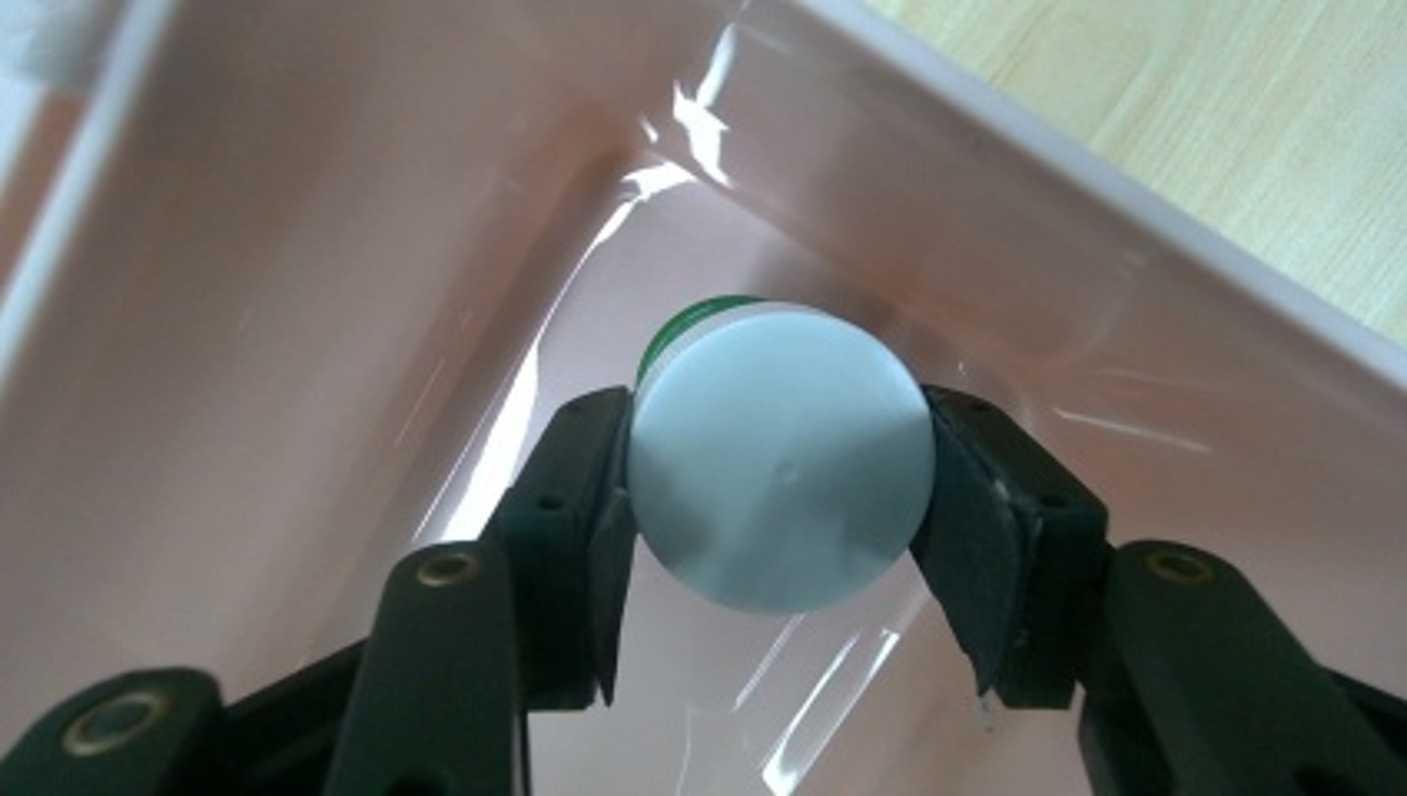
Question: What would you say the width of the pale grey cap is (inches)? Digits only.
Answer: 1.4

